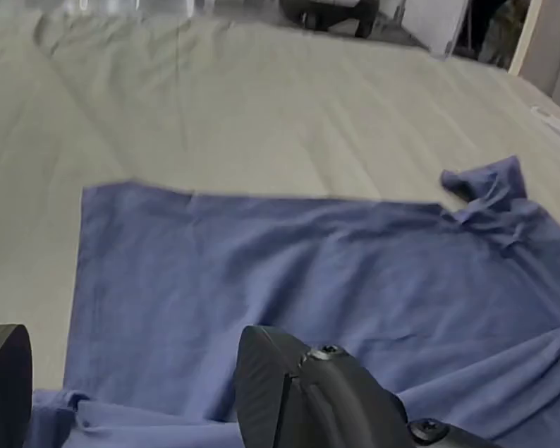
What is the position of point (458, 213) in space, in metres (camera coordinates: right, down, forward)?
(0.209, -0.005, 0.453)

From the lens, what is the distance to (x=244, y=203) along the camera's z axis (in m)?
0.39

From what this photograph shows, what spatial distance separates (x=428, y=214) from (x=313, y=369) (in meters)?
0.40

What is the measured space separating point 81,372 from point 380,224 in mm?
307

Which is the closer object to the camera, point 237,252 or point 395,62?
point 237,252

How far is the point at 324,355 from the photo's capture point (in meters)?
0.10

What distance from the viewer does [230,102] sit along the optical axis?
538mm

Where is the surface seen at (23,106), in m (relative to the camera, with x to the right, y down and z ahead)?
(-0.314, -0.144, 0.411)

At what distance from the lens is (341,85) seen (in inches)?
27.18

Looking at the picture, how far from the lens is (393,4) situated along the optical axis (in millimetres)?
3415

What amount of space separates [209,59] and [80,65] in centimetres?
22.4

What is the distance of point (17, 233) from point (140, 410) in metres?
0.18

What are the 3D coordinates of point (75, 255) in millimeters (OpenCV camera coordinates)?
(-158, 29, 288)

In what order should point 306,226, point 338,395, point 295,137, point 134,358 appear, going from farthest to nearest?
point 295,137 > point 306,226 > point 134,358 > point 338,395

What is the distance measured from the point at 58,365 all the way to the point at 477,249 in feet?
1.40

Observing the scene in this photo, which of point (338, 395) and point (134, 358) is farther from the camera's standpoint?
point (134, 358)

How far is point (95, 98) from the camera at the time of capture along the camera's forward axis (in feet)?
1.53

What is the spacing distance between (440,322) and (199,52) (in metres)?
0.57

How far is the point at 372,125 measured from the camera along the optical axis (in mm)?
596

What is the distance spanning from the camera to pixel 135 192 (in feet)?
1.15

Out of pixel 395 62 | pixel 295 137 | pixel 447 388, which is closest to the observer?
pixel 447 388

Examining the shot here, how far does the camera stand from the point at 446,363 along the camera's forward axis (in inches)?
12.56

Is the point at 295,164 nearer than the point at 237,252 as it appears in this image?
No
